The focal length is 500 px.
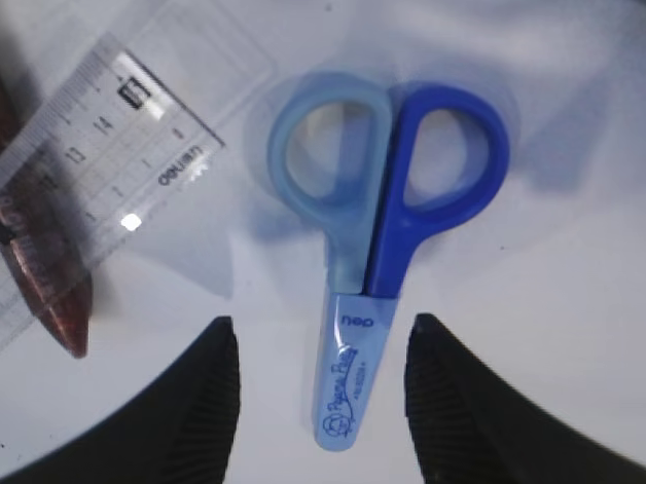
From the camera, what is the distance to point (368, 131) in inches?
4.36

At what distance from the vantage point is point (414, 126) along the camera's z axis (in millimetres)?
107

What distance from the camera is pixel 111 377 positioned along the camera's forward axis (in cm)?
16.6

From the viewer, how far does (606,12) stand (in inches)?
3.77

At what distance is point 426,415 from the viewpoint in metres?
0.104

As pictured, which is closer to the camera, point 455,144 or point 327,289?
point 455,144

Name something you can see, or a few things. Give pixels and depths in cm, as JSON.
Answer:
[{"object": "scissors", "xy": [377, 245], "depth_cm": 12.3}]

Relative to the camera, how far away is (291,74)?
0.106 metres

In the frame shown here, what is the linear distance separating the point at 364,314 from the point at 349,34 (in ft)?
0.232

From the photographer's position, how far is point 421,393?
106 mm

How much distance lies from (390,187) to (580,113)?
43mm

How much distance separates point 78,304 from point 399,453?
118 mm

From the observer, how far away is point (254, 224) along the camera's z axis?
0.128 metres

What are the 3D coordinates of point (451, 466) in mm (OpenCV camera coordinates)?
(22, 39, 89)

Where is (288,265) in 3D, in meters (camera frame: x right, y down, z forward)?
(-0.009, 0.006, 0.136)

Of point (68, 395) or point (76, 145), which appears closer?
point (76, 145)

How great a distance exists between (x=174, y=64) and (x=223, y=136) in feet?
0.060

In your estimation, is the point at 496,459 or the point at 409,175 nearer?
the point at 496,459
